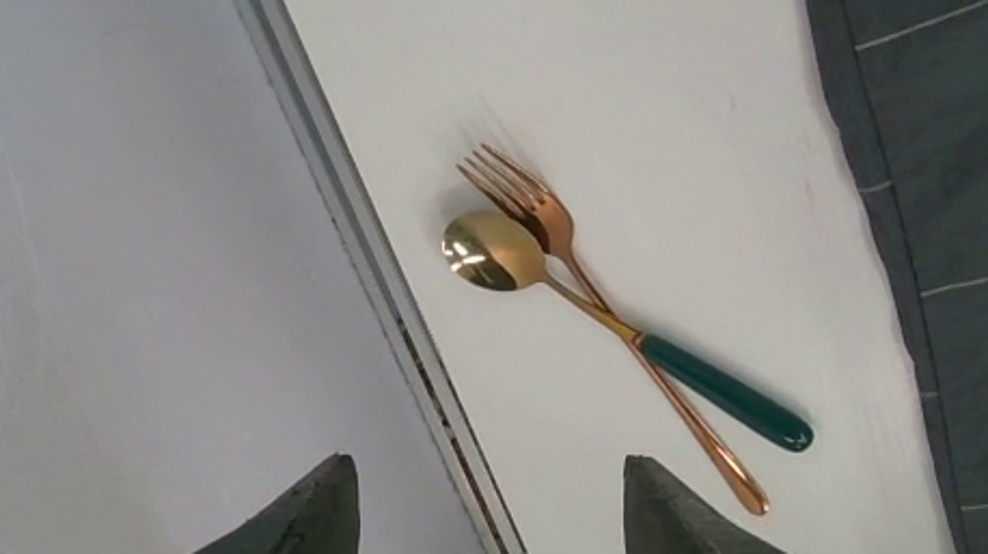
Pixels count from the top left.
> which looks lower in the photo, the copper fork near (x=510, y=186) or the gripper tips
The gripper tips are lower in the photo.
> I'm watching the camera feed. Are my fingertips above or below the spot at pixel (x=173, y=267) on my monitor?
In the picture, the fingertips are below the spot at pixel (x=173, y=267).
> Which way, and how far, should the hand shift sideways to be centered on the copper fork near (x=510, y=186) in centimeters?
0.8 centimetres to the right or so.
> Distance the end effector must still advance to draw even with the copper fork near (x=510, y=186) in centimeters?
22.4 centimetres more.
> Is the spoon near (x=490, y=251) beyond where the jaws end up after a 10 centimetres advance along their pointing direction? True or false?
True
